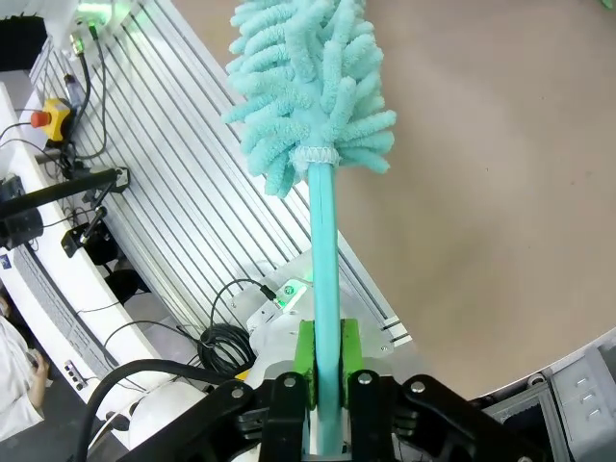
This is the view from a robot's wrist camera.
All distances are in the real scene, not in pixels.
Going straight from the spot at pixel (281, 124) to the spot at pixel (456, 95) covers 269 millimetres.
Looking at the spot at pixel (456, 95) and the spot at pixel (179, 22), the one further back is the spot at pixel (179, 22).
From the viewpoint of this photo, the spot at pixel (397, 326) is 566 millimetres away.
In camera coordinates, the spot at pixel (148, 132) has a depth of 595 millimetres.
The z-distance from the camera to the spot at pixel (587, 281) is 328 millimetres.
